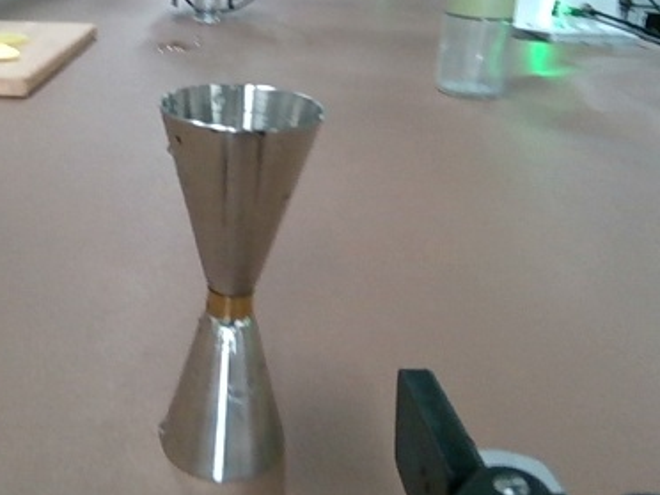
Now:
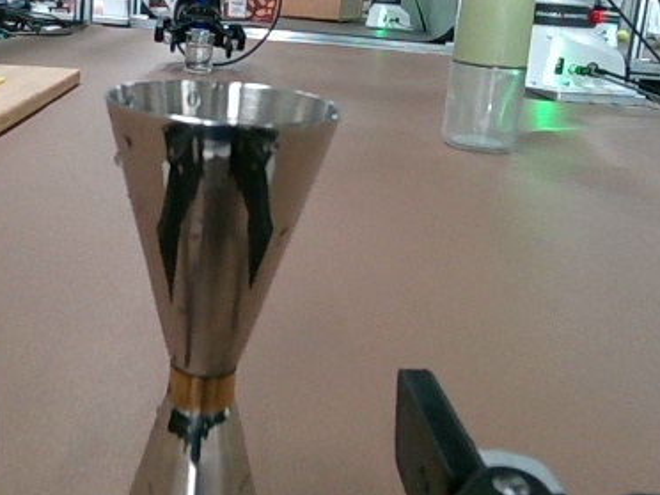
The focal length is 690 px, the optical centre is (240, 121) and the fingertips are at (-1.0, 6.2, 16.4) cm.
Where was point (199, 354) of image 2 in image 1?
[228, 280]
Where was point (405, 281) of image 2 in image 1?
[397, 221]
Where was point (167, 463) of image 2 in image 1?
[207, 355]
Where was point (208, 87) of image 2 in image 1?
[229, 90]
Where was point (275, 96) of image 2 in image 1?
[278, 97]
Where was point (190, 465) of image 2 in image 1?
[224, 356]
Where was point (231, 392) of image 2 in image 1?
[251, 307]
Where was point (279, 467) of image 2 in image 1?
[288, 362]
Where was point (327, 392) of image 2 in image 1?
[328, 311]
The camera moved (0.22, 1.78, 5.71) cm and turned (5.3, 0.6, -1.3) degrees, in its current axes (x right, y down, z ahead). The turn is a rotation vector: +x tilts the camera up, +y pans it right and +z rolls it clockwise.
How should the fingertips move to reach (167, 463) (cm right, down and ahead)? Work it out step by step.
Match in image 1: (207, 355)
Lens distortion: small
Corrected for the turn = (207, 355) rotated by (-5.3, -0.6, 1.3) degrees = (192, 428)
Disparity in y = 428 - 463 = -35 px
Pixels from centre = 428 - 121 = 307 px
Depth = (focal length × move down - pixels from centre × move ahead) / disparity = (690 × 1.78 - 307 × 5.71) / (-35) = (1228.2 - 1752.97) / (-35) = -524.77 / (-35) = 15.0 cm
Right of the camera = (x - centre x) × depth / focal length = (167 - 240) × 15.0 / 690 = -1.6 cm
Down from the camera = (y - centre y) × depth / focal length = (463 - 121) × 15.0 / 690 = 7.4 cm
From the fingertips = (right, down, depth) - fingertips = (-1.6, 7.4, 15.0) - (-1.0, 6.2, 16.4) = (-0.6, 1.2, -1.4) cm
Would closing now pinch that exact spot? maybe
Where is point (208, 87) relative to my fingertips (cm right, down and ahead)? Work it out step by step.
Match in image 1: (229, 90)
Lens distortion: small
Corrected for the turn = (229, 90) rotated by (-5.3, -0.6, 1.3) degrees = (222, 154)
Disparity in y = 154 - 87 = 67 px
Pixels from centre = 154 - 121 = 33 px
Depth = (focal length × move down - pixels from centre × move ahead) / disparity = (690 × 1.78 - 33 × 5.71) / 67 = (1228.2 - 188.43) / 67 = 1039.77 / 67 = 15.5 cm
Right of the camera = (x - centre x) × depth / focal length = (208 - 240) × 15.5 / 690 = -0.7 cm
Down from the camera = (y - centre y) × depth / focal length = (87 - 121) × 15.5 / 690 = -0.8 cm
From the fingertips = (right, down, depth) - fingertips = (-0.7, -0.8, 15.5) - (-1.0, 6.2, 16.4) = (0.3, -7.0, -0.9) cm
Would closing now pinch that exact spot? no
